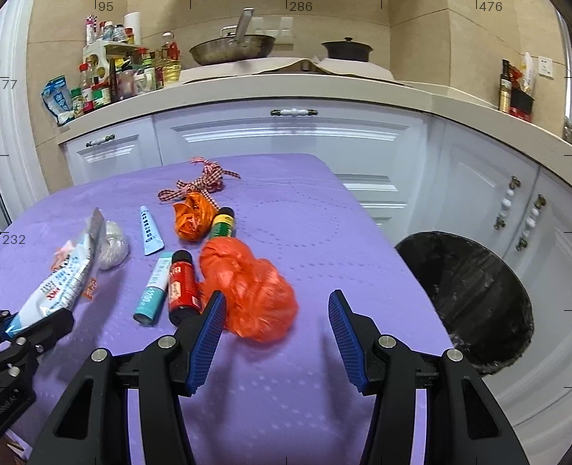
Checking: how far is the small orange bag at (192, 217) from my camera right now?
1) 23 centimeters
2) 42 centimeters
1
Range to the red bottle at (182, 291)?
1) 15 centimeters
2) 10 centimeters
1
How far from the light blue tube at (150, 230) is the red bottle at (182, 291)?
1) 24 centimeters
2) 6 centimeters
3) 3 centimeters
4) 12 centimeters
4
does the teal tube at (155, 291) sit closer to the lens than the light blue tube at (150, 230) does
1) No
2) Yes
2
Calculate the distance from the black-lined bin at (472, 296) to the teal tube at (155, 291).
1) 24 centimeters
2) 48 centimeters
2
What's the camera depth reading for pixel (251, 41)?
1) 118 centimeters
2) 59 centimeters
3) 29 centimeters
2
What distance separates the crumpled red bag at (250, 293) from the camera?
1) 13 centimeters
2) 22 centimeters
1
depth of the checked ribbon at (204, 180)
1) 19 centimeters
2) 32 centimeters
2
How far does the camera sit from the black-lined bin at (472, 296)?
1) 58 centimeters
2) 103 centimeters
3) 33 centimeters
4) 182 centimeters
3
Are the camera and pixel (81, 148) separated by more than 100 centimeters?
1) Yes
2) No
2
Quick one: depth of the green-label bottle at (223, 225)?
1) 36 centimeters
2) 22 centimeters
2
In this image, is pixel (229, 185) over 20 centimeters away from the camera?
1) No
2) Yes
2
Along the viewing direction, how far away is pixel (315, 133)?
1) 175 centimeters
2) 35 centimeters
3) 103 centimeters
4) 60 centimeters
4
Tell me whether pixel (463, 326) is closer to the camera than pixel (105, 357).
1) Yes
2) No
2
